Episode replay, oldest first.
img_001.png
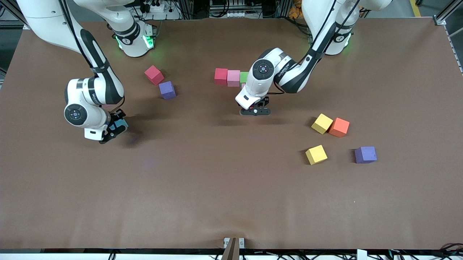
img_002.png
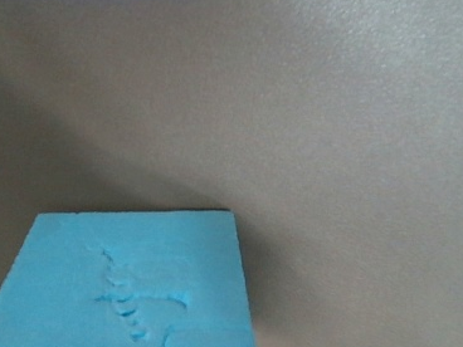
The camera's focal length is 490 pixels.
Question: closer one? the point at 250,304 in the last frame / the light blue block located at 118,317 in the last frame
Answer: light blue block located at 118,317 in the last frame

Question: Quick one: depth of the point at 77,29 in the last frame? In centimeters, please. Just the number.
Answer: 12.4

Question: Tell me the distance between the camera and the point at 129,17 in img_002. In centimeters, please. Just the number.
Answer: 12.4

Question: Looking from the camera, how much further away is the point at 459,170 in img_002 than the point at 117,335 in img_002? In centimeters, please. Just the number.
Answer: 4.6

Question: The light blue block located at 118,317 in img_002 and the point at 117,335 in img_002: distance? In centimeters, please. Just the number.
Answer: 0.5

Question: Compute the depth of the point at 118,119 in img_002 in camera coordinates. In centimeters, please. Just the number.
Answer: 13.5

